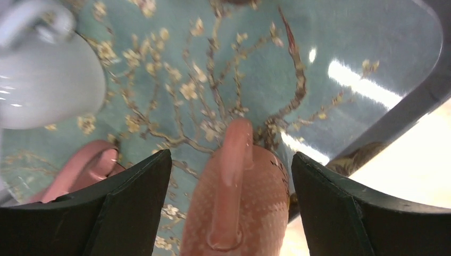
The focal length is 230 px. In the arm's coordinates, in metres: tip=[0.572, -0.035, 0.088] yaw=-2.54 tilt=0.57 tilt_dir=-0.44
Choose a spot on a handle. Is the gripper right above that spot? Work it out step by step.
Handle: at (24, 13)
Where the gripper would land: (248, 128)
Offset right in the picture ≈ -0.149 m
Offset up in the picture ≈ 0.088 m
Picture right, in the arm's axes = (cos(yaw), sin(yaw)) = (cos(-2.54), sin(-2.54)) = (-0.824, -0.566)
Picture up, in the arm's axes = (-sin(yaw), cos(yaw)) = (0.566, -0.824)
Move = offset right × picture right + offset up × picture up = -0.149 × (-0.824, -0.566) + 0.088 × (0.566, -0.824) = (0.173, 0.012) m
New position = tip + move = (0.572, -0.035) + (0.173, 0.012) = (0.745, -0.023) m
Distance to move = √(0.173² + 0.012²) = 0.173 m
Lined up (within 0.02 m)? 0.173 ≥ 0.02, so no
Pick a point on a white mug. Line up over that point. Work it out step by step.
White mug: at (52, 77)
Where the gripper would land: (248, 128)
Offset right in the picture ≈ -0.142 m
Offset up in the picture ≈ 0.045 m
Picture right, in the arm's axes = (cos(yaw), sin(yaw)) = (cos(-2.54), sin(-2.54)) = (-0.824, -0.566)
Picture up, in the arm's axes = (-sin(yaw), cos(yaw)) = (0.566, -0.824)
Move = offset right × picture right + offset up × picture up = -0.142 × (-0.824, -0.566) + 0.045 × (0.566, -0.824) = (0.142, 0.043) m
New position = tip + move = (0.572, -0.035) + (0.142, 0.043) = (0.714, 0.008) m
Distance to move = √(0.142² + 0.043²) = 0.148 m
Lined up to begin with (within 0.02 m)? 0.148 ≥ 0.02, so no
